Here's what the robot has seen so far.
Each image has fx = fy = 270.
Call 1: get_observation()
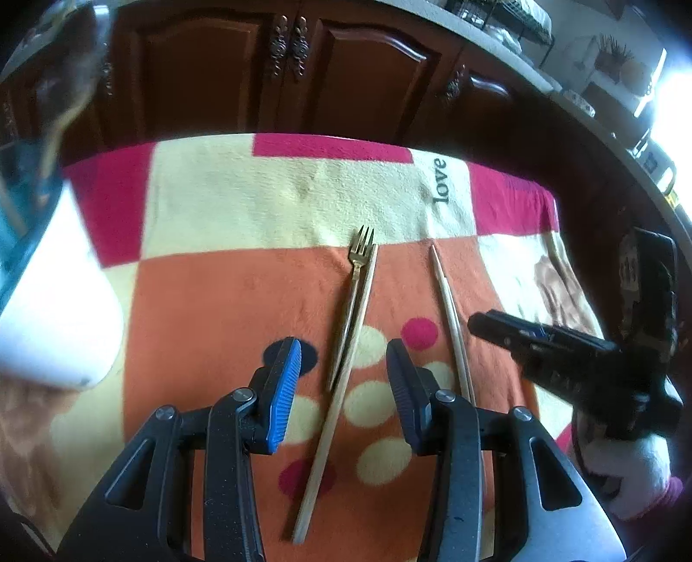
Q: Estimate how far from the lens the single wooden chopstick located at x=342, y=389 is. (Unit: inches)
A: 7
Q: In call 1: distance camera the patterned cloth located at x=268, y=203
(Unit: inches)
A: 8
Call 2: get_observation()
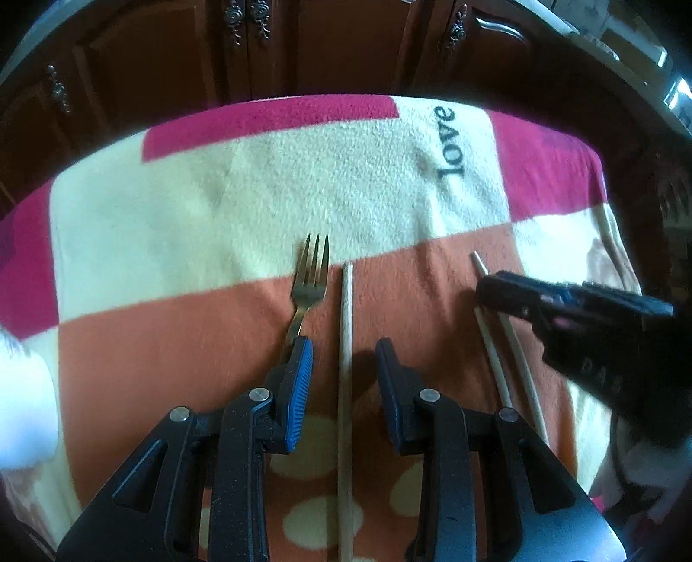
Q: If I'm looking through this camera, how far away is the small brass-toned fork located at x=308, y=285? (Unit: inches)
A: 5
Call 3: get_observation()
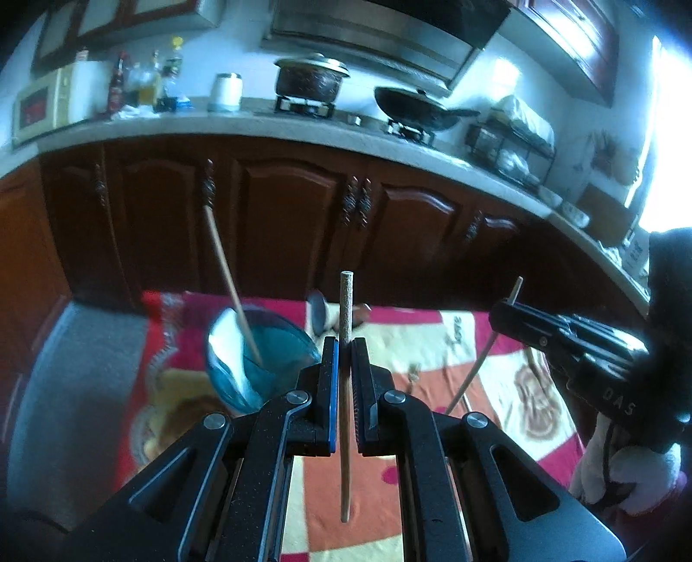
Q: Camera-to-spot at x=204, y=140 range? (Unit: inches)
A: 22
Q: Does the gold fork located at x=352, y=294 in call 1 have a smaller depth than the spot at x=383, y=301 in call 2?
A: No.
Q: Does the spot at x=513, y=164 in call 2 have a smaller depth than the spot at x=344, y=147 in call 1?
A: Yes.
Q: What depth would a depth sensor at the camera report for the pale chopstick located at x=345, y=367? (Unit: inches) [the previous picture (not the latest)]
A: 5
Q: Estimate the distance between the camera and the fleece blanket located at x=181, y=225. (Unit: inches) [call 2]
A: 5
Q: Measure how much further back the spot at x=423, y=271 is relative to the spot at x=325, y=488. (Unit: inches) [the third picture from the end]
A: 4
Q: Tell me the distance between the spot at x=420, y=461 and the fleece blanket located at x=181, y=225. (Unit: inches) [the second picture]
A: 7
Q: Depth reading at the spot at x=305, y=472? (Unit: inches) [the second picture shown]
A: 4
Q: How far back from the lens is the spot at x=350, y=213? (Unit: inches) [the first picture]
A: 9
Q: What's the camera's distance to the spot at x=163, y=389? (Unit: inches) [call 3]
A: 12
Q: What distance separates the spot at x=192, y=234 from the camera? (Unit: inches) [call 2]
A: 5
